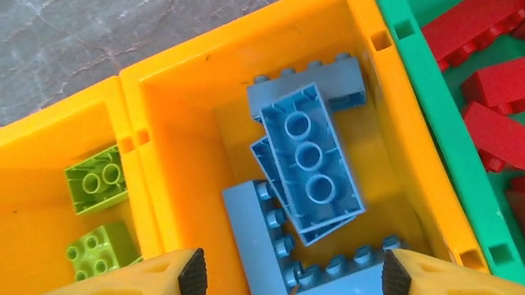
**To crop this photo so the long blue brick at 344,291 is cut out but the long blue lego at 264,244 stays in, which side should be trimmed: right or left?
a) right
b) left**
a)

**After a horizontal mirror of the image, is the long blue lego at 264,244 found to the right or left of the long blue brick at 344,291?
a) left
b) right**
b)

